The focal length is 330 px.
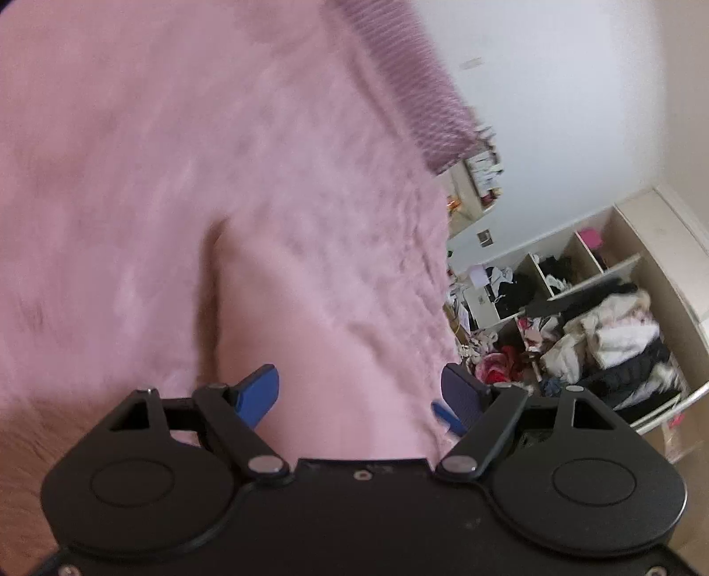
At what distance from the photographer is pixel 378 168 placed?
1026 millimetres

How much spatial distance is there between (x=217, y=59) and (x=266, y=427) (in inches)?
20.25

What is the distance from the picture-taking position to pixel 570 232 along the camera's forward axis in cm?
239.9

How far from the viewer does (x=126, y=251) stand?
18.0cm

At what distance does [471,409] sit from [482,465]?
52 mm

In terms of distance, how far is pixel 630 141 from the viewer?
1.684 m

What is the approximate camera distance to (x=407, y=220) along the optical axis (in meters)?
1.135

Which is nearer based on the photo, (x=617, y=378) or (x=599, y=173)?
(x=617, y=378)

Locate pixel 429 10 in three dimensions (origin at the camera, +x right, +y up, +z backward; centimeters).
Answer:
(31.5, 136.6, -114.9)

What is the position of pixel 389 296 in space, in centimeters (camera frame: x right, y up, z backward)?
(5.2, -1.2, -70.4)

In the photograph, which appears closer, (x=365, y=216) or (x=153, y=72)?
(x=153, y=72)

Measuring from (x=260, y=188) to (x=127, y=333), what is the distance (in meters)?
0.271

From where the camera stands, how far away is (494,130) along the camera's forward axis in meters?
1.715

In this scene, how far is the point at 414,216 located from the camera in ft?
3.864

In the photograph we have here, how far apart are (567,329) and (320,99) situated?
7.288 ft

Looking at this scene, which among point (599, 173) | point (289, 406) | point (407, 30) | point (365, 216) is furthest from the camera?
point (599, 173)

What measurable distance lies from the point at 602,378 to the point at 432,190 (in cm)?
162.5

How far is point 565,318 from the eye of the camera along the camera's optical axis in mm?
2190

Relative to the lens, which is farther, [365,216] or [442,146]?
[442,146]

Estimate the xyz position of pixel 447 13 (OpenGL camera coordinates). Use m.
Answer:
(0.407, 1.373, -1.159)

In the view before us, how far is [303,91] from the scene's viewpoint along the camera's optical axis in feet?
2.363

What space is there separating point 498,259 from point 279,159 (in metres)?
2.462

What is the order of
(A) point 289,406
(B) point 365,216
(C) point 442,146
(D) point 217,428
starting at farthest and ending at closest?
1. (C) point 442,146
2. (B) point 365,216
3. (A) point 289,406
4. (D) point 217,428
